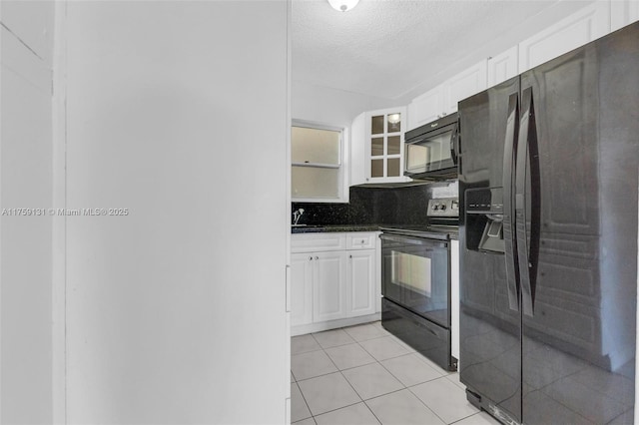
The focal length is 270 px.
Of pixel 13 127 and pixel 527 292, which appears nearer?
pixel 13 127

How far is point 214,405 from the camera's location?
69 centimetres

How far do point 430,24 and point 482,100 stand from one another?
104cm

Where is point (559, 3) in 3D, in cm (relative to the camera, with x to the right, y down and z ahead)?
(164, -143, 185)

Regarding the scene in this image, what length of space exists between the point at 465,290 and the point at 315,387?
1.11 meters

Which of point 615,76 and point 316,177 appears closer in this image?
point 615,76

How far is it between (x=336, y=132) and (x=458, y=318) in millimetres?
2402

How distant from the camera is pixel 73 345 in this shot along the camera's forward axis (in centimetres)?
60

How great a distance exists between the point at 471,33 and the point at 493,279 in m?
1.99

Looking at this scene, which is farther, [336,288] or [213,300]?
[336,288]

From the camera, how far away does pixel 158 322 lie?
0.65m

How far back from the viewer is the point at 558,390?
1134mm

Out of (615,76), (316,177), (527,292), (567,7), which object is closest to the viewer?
(615,76)

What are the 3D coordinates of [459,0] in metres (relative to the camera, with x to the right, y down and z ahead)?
(0.96, -1.45, 1.84)

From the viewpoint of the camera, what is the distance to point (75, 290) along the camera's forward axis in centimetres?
60

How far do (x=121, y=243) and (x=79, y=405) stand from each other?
1.21 ft

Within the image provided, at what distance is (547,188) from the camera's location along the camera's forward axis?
114 cm

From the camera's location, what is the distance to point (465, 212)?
1.56 meters

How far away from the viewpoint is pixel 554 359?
44.9 inches

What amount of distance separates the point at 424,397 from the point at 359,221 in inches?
78.6

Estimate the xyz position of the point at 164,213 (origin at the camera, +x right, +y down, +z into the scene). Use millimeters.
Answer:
(-372, 4, 646)

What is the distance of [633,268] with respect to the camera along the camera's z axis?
0.94m

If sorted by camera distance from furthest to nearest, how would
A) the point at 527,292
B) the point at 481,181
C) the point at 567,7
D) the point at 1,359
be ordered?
the point at 567,7, the point at 481,181, the point at 527,292, the point at 1,359
